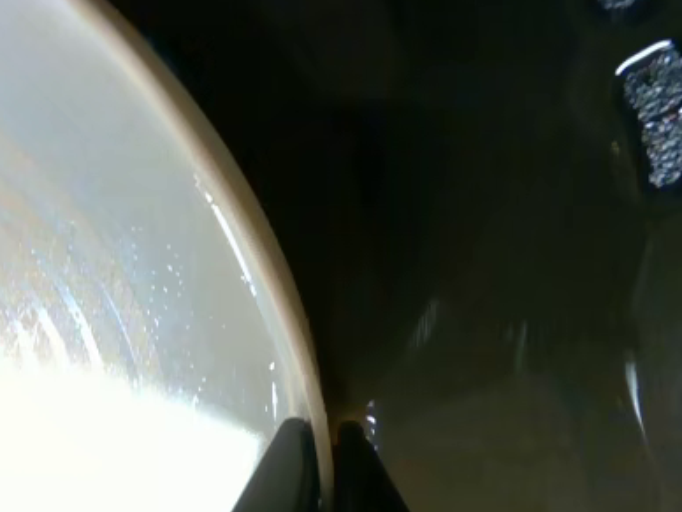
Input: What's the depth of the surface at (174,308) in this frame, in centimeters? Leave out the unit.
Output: 9.6
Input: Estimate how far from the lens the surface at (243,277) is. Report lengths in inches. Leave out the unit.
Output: 3.6
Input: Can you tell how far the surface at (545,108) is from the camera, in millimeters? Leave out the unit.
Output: 71
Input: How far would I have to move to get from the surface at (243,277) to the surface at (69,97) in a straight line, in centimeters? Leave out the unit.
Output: 3.8
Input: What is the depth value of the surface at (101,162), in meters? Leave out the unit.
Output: 0.087
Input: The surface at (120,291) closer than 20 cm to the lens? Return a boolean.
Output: True
